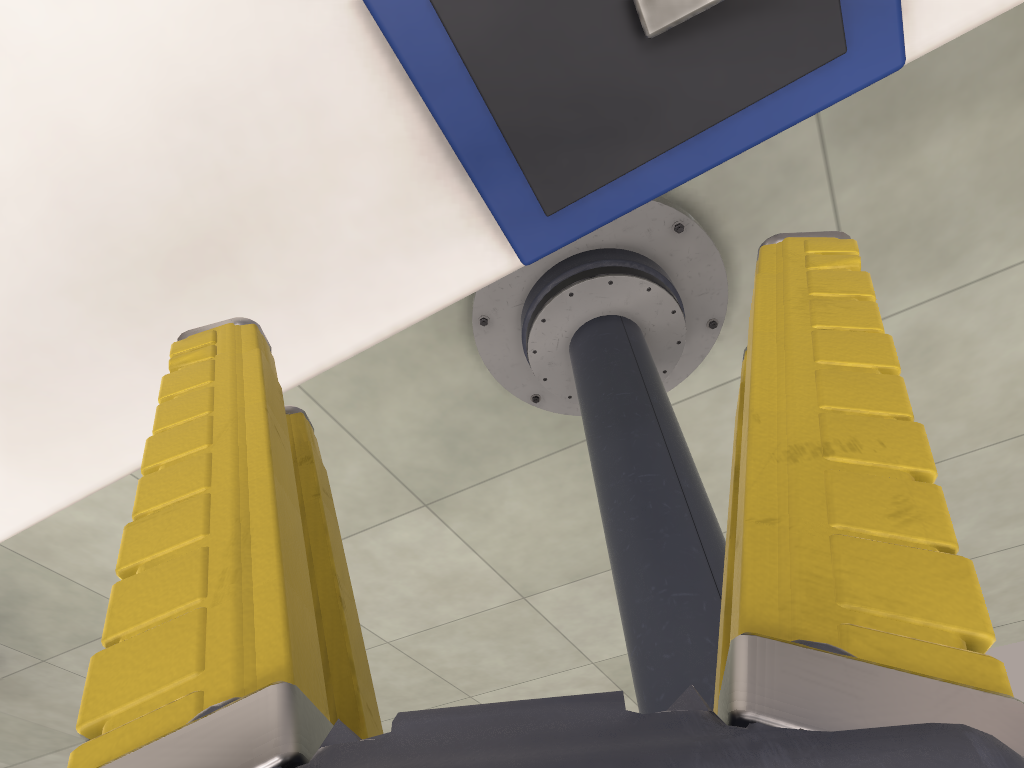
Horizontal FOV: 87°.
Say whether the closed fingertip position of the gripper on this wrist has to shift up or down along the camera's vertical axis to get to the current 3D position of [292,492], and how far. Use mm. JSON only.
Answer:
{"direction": "down", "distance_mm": 30}

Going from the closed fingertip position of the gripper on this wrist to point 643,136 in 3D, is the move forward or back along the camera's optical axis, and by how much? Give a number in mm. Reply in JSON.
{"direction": "forward", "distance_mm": 59}

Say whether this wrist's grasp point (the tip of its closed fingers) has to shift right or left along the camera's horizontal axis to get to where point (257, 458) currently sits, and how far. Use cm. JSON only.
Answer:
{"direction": "left", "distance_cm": 4.4}

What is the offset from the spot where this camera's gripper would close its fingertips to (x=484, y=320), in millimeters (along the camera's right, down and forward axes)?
(-57, -122, 978)

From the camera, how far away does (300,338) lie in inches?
11.10

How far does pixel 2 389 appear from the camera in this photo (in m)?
0.297

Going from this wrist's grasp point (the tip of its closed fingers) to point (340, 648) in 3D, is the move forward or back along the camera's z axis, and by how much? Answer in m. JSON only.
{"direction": "back", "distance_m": 0.051}

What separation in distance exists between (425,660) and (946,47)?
2369mm

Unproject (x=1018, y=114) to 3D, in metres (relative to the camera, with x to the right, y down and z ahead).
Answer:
(0.898, -0.478, 0.956)

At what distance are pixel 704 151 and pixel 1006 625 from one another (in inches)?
114.04

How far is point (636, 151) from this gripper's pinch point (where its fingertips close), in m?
0.113

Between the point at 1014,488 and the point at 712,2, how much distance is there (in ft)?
6.819

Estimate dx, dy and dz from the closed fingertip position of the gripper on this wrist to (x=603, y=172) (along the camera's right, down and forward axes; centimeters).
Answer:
(3.6, -7.4, 6.7)

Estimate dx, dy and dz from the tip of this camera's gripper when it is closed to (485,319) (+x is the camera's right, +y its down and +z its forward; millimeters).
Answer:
(-55, -124, 978)

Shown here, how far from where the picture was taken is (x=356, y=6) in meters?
0.194

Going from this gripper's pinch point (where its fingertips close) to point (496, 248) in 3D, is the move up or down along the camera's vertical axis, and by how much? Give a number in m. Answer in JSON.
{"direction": "up", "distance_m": 0.054}

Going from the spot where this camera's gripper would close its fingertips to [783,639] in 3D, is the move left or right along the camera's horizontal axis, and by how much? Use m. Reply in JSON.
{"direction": "right", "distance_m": 0.029}

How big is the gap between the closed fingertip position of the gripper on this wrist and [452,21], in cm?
11.9

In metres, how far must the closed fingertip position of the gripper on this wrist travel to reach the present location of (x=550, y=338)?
0.915

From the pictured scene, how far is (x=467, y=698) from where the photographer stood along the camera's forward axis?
242.0 centimetres
